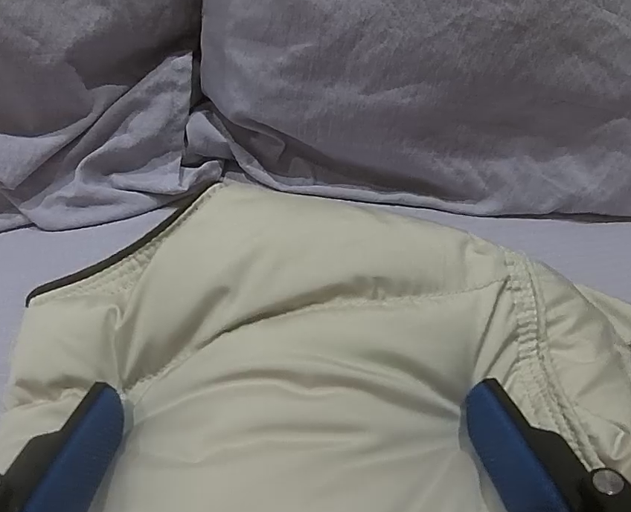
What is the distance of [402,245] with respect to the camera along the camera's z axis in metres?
0.129

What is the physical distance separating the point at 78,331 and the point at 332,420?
0.246 feet

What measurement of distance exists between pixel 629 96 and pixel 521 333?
27.2 cm

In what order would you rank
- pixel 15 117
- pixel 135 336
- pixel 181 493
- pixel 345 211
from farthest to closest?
1. pixel 15 117
2. pixel 345 211
3. pixel 135 336
4. pixel 181 493

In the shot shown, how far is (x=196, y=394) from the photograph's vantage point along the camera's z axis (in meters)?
0.104

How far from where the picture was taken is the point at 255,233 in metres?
0.124

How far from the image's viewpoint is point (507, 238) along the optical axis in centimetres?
30.1

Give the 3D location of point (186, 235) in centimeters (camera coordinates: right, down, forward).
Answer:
(-3.6, -0.6, 12.6)

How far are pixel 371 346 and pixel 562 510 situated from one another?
0.060 metres

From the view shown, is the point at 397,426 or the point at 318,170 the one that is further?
the point at 318,170

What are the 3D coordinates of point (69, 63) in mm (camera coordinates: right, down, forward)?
(-151, -121, 236)

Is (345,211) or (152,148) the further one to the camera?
(152,148)

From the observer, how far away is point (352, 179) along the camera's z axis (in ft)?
1.035

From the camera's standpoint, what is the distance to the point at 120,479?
9.2 cm

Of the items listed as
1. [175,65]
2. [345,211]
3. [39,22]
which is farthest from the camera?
[175,65]

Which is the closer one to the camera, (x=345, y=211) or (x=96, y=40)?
(x=345, y=211)

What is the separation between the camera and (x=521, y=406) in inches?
4.38

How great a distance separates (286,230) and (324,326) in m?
0.030

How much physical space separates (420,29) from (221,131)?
14.9 cm

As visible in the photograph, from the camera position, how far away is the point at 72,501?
2.84 inches

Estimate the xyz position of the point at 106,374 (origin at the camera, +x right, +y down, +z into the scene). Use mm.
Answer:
(-57, 32, 113)

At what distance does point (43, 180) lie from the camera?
0.259 m
